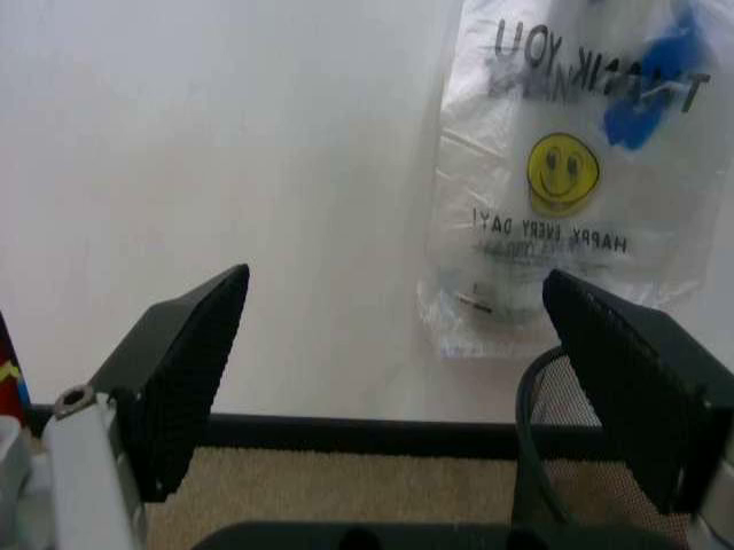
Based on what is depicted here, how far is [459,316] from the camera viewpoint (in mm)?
479

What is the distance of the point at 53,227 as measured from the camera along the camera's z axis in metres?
0.50

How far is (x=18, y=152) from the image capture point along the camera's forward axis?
0.47 m

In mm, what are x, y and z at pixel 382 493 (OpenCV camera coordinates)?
(28, 250, 571)

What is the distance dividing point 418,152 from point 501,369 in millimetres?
286

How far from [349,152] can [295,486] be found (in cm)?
38.7

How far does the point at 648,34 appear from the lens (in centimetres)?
39.6

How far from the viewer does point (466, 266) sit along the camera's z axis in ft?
1.50

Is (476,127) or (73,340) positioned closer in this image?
(476,127)

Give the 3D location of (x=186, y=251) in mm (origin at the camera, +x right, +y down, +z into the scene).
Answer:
(-246, -26, 511)

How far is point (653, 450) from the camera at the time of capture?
81 millimetres

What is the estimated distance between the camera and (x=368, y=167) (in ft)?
1.55

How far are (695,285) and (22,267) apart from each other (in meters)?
0.94

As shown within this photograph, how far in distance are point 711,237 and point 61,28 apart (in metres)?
0.83

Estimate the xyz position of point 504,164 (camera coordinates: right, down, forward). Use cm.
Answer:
(16.1, -9.8, 42.8)

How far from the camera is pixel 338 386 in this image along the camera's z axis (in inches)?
23.04

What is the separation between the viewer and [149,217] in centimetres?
49.5

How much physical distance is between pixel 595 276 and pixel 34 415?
86.8 centimetres

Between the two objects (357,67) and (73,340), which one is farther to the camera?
(73,340)

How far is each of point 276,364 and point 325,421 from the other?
109 millimetres
